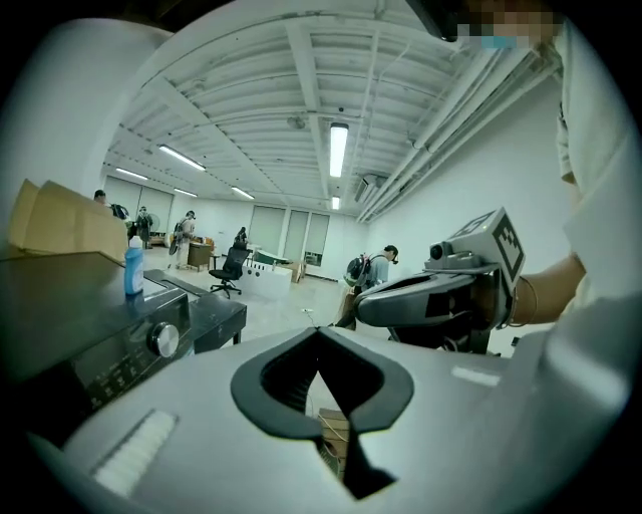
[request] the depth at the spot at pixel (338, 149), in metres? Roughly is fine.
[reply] It's 1.61 metres away.
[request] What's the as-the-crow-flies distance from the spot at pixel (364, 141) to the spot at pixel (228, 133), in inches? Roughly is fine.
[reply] 84 inches or so.
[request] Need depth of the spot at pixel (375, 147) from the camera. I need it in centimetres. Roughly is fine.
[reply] It's about 188 centimetres away.
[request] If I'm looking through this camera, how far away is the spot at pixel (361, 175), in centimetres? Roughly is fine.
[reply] Around 276 centimetres.
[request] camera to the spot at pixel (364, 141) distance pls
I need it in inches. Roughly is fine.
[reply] Maybe 71 inches.
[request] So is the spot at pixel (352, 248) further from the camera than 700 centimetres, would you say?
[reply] No
